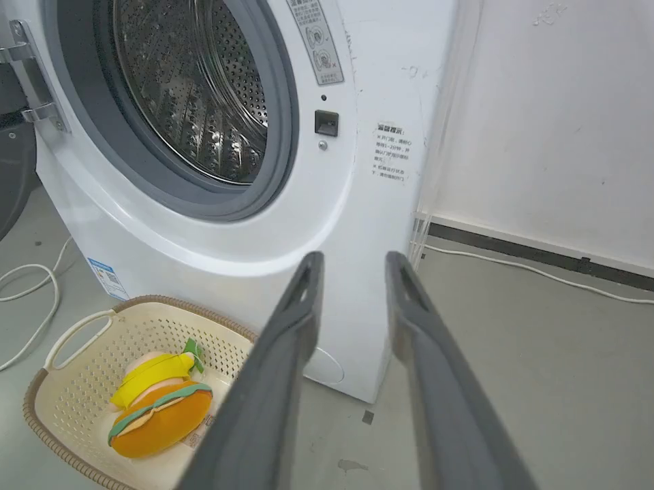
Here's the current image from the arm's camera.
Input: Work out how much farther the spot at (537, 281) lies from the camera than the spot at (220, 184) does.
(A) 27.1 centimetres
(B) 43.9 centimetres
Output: (A)
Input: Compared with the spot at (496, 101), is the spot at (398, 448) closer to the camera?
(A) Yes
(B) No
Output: (A)
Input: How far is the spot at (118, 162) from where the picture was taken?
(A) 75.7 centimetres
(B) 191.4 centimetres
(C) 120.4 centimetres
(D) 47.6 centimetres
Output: (D)
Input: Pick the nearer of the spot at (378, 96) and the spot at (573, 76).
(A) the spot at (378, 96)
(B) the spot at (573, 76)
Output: (A)
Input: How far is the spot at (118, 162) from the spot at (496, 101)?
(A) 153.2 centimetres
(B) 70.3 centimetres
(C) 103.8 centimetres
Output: (B)
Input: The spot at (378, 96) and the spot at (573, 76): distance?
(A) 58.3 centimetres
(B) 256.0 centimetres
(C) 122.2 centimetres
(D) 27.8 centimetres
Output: (A)
